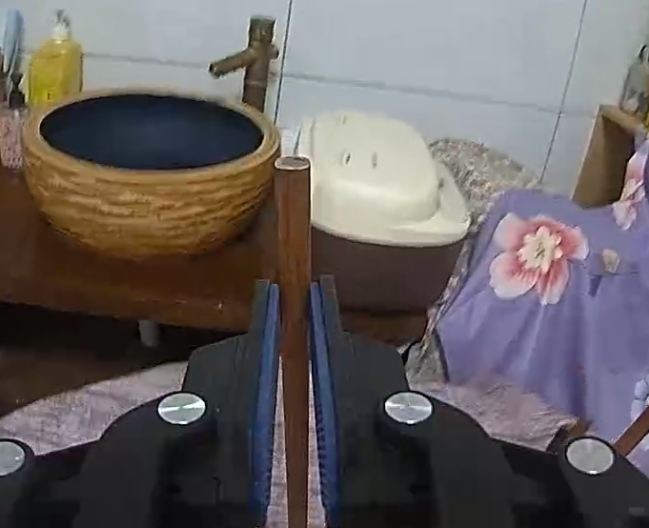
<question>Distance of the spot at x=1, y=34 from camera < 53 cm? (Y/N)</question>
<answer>N</answer>
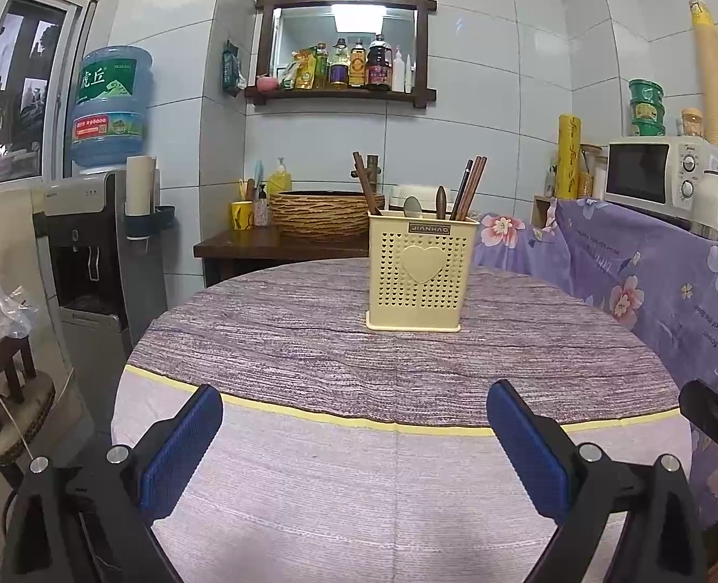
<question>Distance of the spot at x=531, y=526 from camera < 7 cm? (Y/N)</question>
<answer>N</answer>
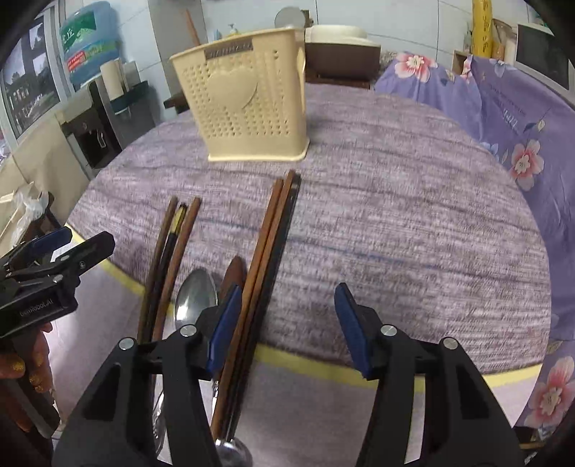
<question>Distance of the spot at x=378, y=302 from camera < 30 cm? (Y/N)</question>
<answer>Y</answer>
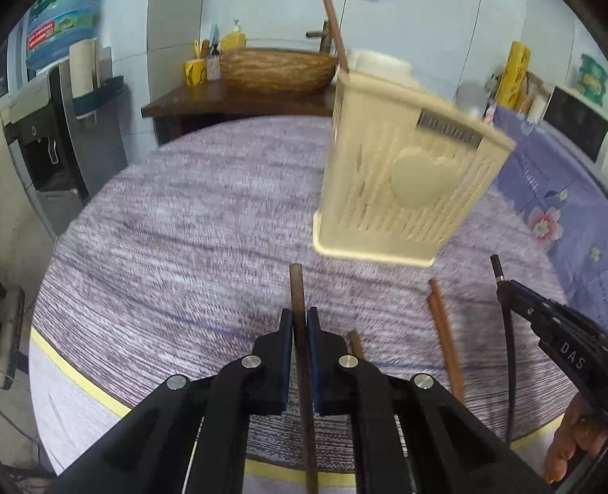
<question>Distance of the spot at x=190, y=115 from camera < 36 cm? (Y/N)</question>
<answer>N</answer>
